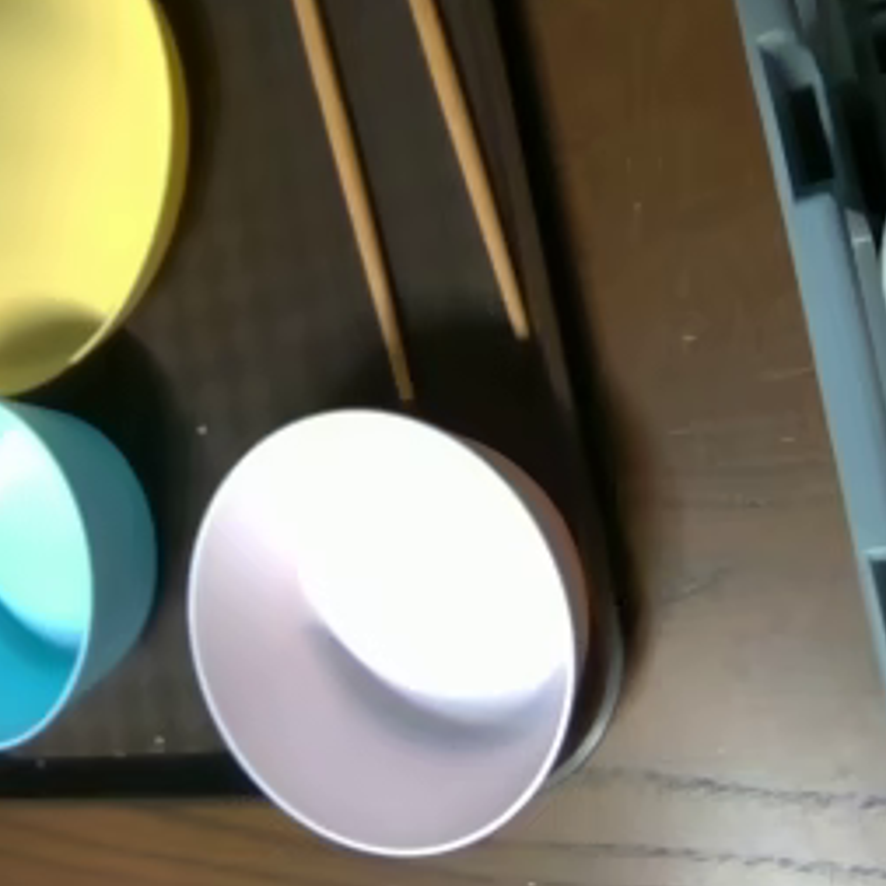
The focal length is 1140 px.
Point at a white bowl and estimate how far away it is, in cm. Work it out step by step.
Location: (386, 579)
Edges: (331, 839), (433, 428)
Size in pixels = √((433 - 331)² + (839 - 428)²) = 423 px
Actual size ≈ 11.7 cm
Distance from the camera = focal length · actual size / size in pixels = 1140 · 11.7 / 423 = 31.5 cm
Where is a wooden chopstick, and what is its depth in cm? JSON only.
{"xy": [309, 19], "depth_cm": 36.3}
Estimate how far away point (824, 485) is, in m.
0.295
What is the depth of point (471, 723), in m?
0.334
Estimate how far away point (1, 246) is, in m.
0.430
